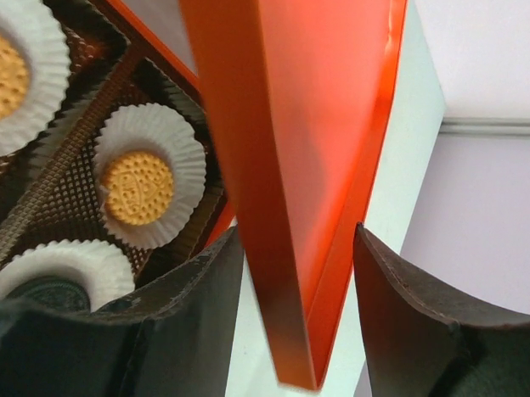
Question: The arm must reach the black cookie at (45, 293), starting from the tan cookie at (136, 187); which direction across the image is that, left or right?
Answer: left

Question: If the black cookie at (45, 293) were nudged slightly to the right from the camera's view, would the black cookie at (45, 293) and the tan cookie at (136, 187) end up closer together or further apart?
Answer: closer together

